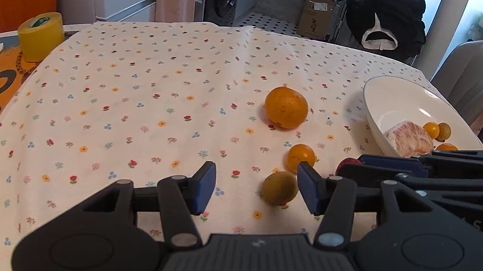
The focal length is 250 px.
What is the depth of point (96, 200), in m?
0.073
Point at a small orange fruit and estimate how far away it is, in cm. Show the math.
Location: (285, 106)
Opposite edges: (266, 97), (305, 119)
Span in the image = √((305 - 266)² + (119 - 97)²) = 45 px
Physical span ≈ 4.4 cm
Distance = focal length · physical span / span in the image = 250 · 4.4 / 45 = 24.4 cm
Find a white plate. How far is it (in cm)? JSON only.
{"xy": [394, 100], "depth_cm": 31.3}
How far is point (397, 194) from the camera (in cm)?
8.3
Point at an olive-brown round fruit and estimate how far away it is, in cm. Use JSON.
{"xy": [280, 187], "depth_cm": 18.1}
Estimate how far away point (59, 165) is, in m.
0.161
